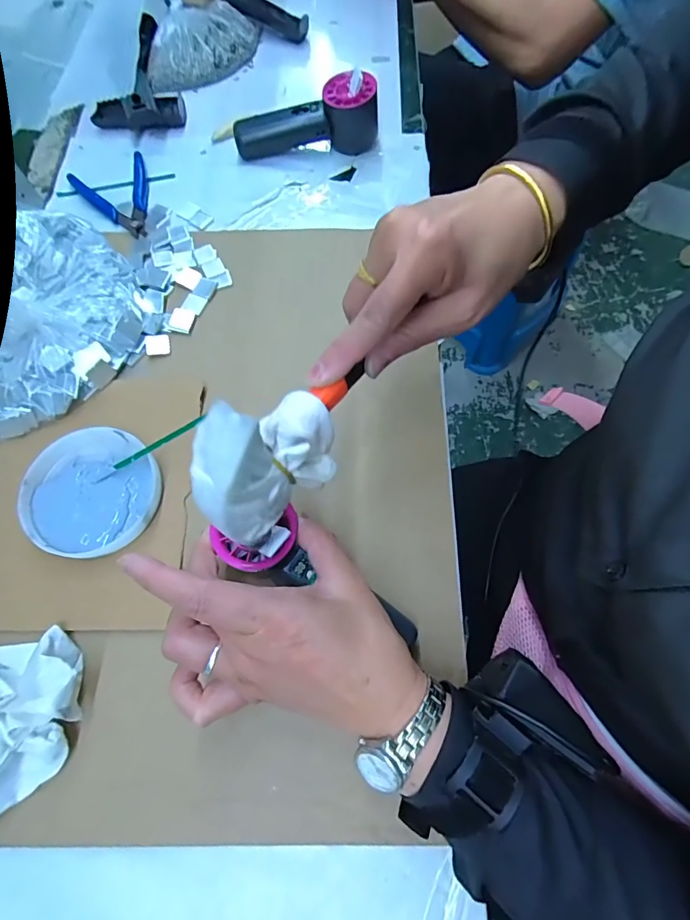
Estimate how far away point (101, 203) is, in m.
0.461
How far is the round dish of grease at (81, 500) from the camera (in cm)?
34.2
